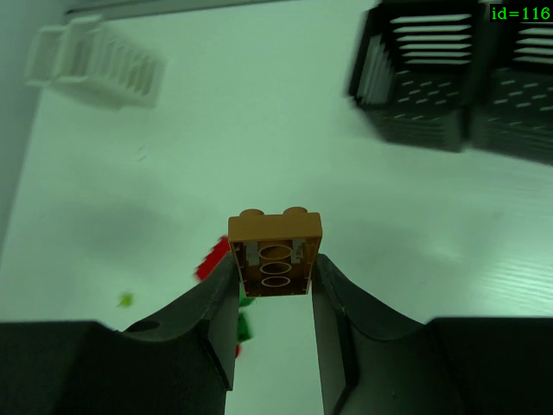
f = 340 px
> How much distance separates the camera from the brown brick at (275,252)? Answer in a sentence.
The depth of the brown brick at (275,252) is 12.8 cm.
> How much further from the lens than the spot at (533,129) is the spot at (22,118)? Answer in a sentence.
Relative to the spot at (533,129), the spot at (22,118) is further back by 49.6 cm.
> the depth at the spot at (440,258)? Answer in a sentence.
The camera is separated from the spot at (440,258) by 30.4 cm.
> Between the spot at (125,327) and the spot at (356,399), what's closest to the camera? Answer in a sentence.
Out of the spot at (125,327) and the spot at (356,399), closest to the camera is the spot at (356,399).
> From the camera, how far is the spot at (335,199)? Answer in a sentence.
From the lens, the spot at (335,199) is about 35.8 cm away.
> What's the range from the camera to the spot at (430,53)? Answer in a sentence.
The depth of the spot at (430,53) is 29.6 cm.
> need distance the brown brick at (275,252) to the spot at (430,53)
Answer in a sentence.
The vector from the brown brick at (275,252) to the spot at (430,53) has a length of 26.4 cm.
